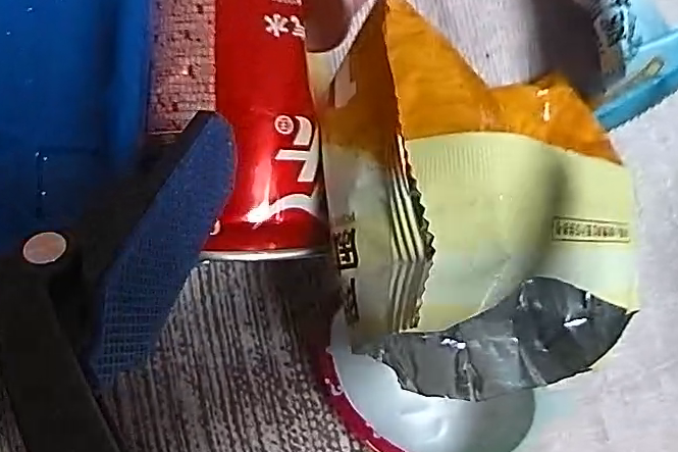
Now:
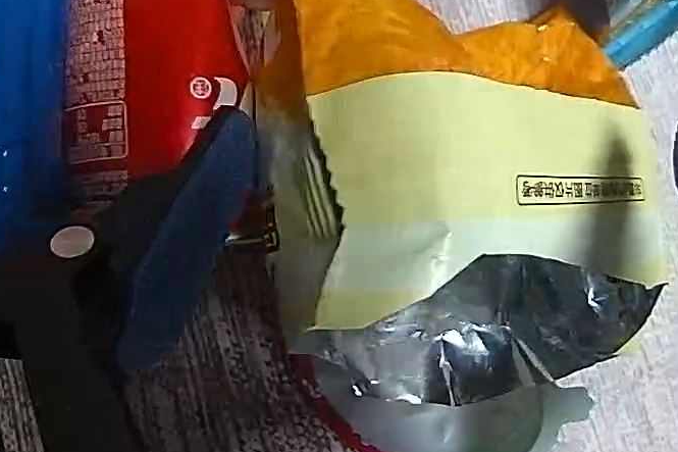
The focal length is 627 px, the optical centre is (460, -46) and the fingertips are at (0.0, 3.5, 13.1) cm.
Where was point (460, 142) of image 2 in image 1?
[518, 189]
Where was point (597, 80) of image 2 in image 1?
[589, 139]
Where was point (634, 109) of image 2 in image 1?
[620, 166]
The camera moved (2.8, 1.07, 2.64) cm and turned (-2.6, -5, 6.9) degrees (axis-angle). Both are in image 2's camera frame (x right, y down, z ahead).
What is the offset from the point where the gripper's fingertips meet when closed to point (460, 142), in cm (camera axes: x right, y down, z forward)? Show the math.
Match in image 1: (518, 189)
Lens distortion: small
Corrected for the turn = (518, 189) rotated by (2.6, 5, -6.9) degrees = (599, 148)
Shift in x = 599 - 460 = 139 px
Pixels from centre = 599 - 460 = 139 px
Depth = (focal length * move right - pixels from centre * move ahead) / shift = (627 * 2.8 - 139 * 2.64) / 139 = (1755.6 - 366.96) / 139 = 1388.64 / 139 = 10.0 cm
Right of the camera = (x - centre x) * depth / focal length = (460 - 460) * 10.0 / 627 = 0.0 cm
Down from the camera = (y - centre y) * depth / focal length = (142 - (-46)) * 10.0 / 627 = 3.0 cm
From the fingertips = (right, down, depth) - fingertips = (0.0, 3.0, 10.0) - (0.0, 3.5, 13.1) = (0.0, -0.5, -3.1) cm
Between the fingers? maybe
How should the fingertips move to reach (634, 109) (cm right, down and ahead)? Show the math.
Match in image 1: (620, 166)
Lens distortion: too large to triangulate
Estimated depth: about 14.6 cm
Right of the camera: about 4.2 cm
Down from the camera: about 3.8 cm
From the fingertips = (right, down, depth) - fingertips = (4.2, 3.8, 14.6) - (0.0, 3.5, 13.1) = (4.2, 0.3, 1.5) cm
Between the fingers? maybe
